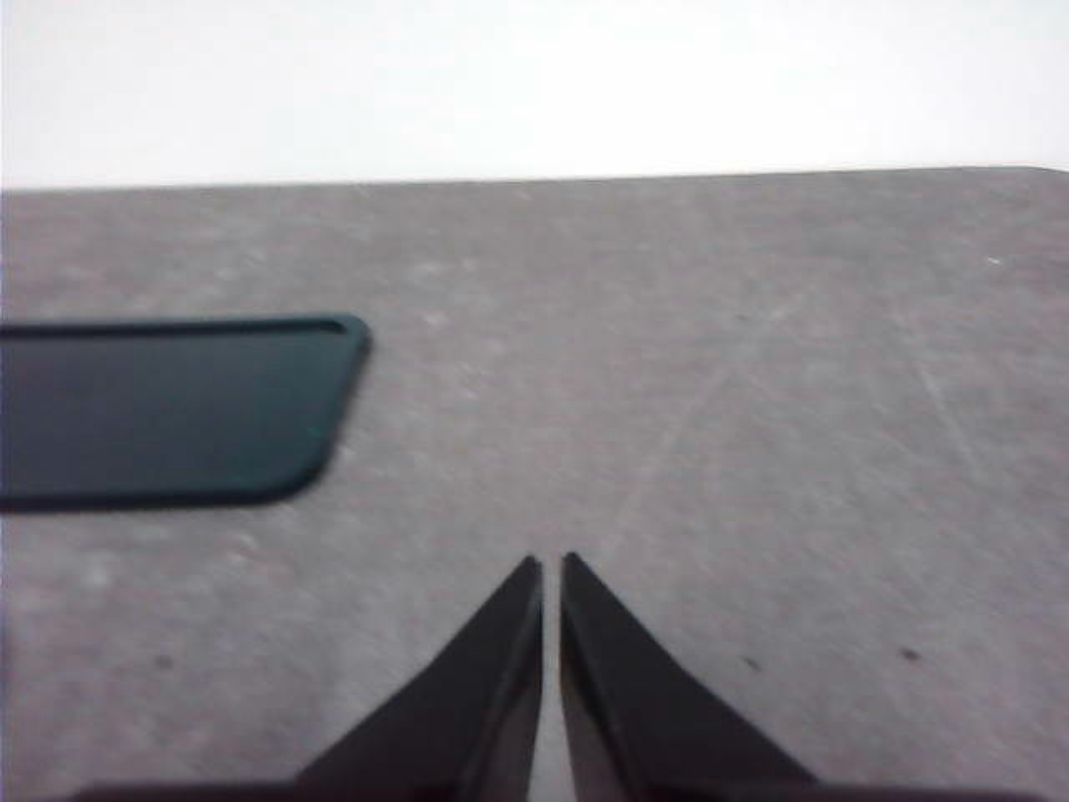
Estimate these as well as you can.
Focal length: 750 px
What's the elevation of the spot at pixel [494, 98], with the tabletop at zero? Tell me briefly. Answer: Its height is 0.072 m.
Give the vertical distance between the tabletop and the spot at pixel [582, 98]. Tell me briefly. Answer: Its height is 0.071 m.
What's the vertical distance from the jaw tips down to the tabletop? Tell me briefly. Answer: I'd estimate 0.120 m.
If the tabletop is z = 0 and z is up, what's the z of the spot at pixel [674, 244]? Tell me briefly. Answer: It's 0.000 m up.
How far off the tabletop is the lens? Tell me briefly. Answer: The camera is at 0.213 m.
